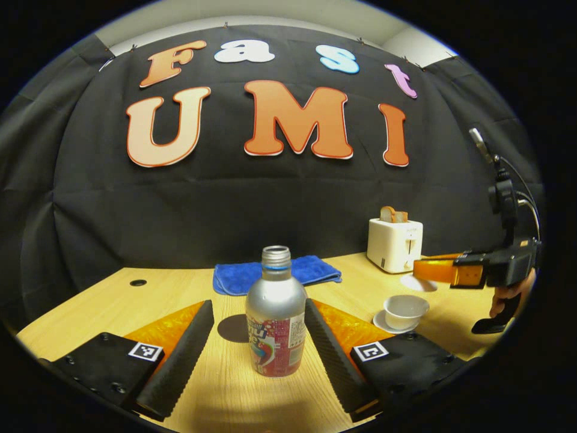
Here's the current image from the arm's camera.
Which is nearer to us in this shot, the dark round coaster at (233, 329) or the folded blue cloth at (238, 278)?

The dark round coaster.

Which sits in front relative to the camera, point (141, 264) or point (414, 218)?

Point (141, 264).

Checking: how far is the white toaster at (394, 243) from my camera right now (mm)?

Approximately 482 mm.

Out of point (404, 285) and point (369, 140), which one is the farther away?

Point (369, 140).

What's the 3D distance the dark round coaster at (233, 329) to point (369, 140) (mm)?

Approximately 736 mm.

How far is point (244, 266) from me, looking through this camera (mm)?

Approximately 510 mm.

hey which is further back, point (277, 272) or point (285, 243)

Point (285, 243).

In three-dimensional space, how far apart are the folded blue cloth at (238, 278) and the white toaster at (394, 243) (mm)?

Approximately 434 mm.

